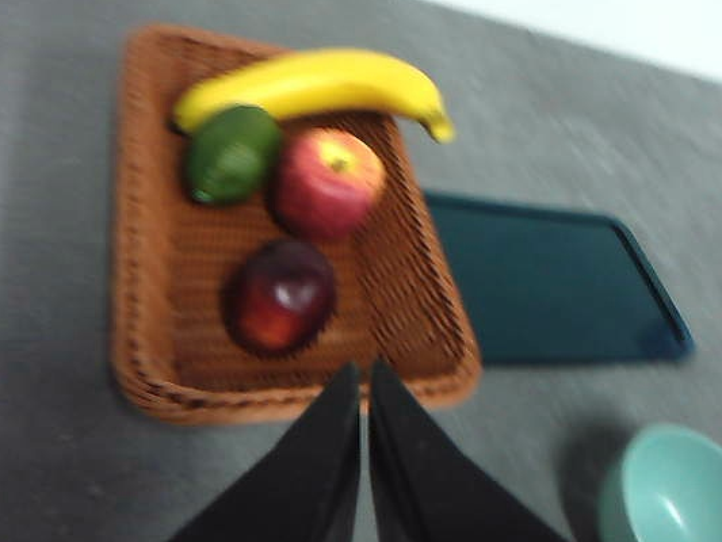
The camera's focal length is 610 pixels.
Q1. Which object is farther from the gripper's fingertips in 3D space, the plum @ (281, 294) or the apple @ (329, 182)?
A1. apple

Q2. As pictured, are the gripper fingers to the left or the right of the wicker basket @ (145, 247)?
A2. right

